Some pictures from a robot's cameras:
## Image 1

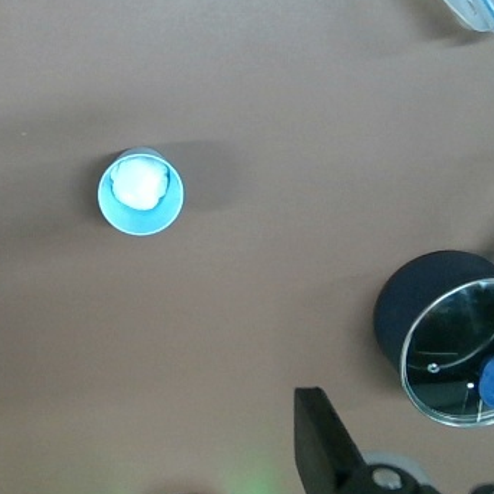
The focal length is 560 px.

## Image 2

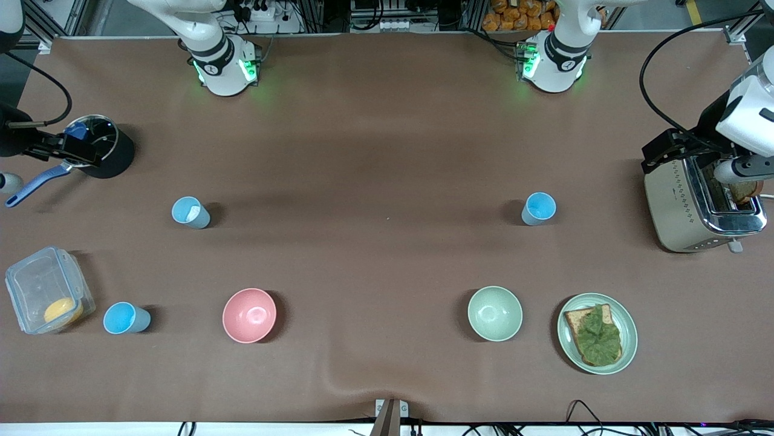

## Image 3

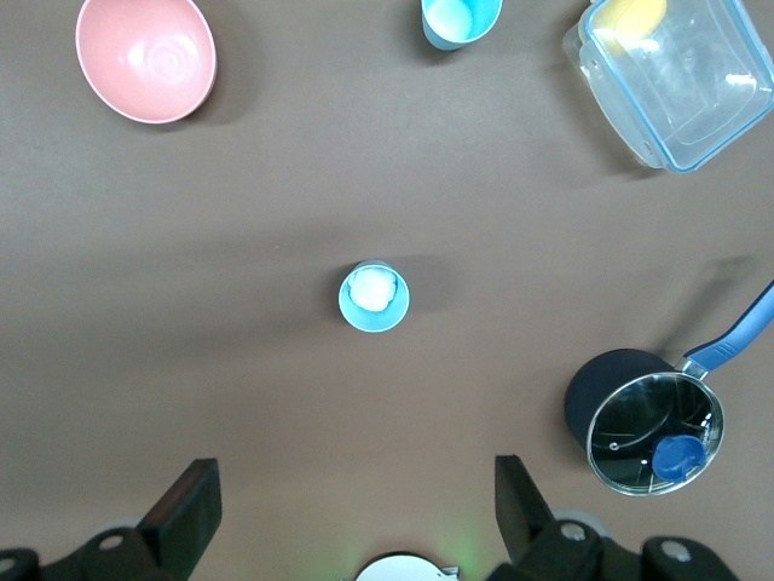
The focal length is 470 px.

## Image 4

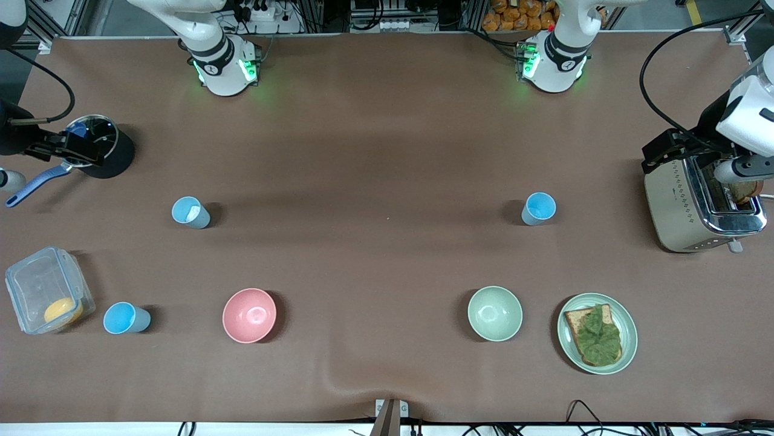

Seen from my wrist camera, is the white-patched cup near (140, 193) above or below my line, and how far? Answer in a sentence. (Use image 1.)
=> Aligning the fingers with the white-patched cup near (140, 193), as seen in the wrist camera, takes a vertical move of 0.013 metres up.
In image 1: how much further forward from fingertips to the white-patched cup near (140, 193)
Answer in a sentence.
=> Depth-wise, along the approach, the white-patched cup near (140, 193) lies in front of the fingers by 0.408 metres.
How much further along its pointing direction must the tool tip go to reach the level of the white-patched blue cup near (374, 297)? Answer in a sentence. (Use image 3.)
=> Along where the gripper points, the separation between its tips and the white-patched blue cup near (374, 297) is 0.415 metres.
